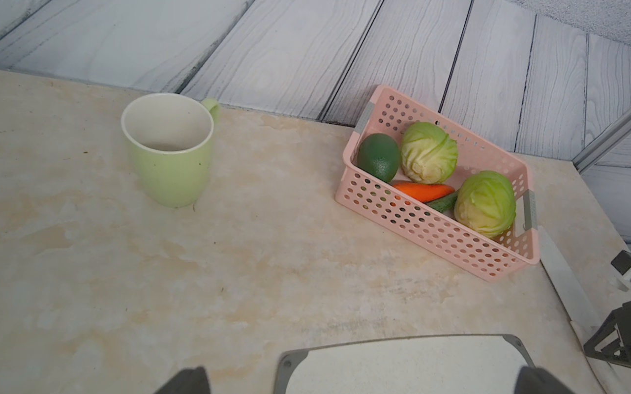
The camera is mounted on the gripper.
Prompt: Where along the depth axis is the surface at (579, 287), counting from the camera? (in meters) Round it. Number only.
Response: 0.50

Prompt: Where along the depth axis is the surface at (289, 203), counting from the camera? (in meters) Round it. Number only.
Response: 0.45

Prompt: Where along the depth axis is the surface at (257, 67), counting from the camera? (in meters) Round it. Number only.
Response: 0.50

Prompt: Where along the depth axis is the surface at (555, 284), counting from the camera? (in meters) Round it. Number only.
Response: 0.49

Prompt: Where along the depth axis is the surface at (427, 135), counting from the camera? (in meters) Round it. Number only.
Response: 0.48

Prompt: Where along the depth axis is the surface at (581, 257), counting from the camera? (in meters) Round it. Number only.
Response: 0.55

